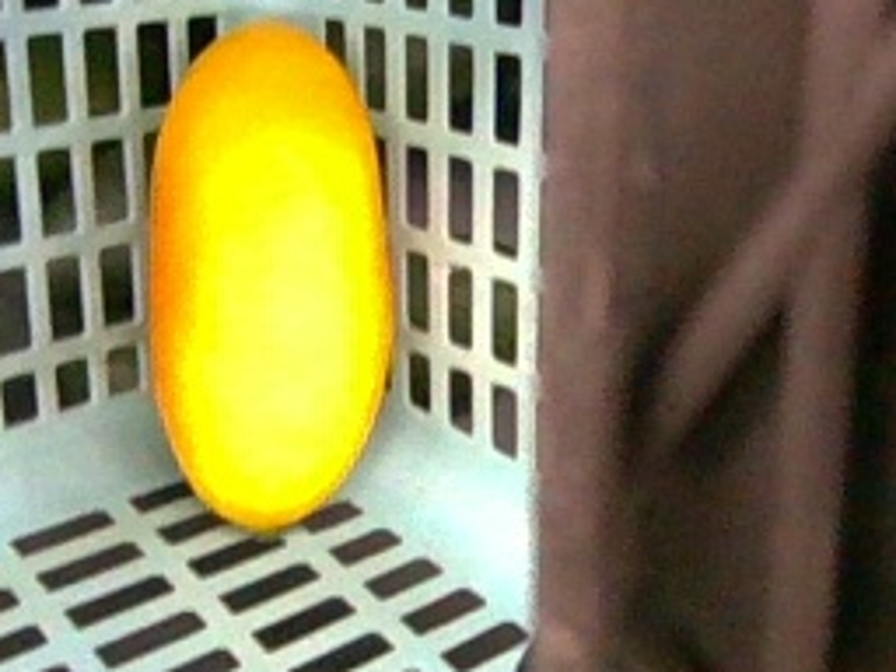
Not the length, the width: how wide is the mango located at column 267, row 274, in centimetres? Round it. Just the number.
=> 5
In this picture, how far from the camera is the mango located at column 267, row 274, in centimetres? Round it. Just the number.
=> 29
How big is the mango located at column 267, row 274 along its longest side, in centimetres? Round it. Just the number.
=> 11
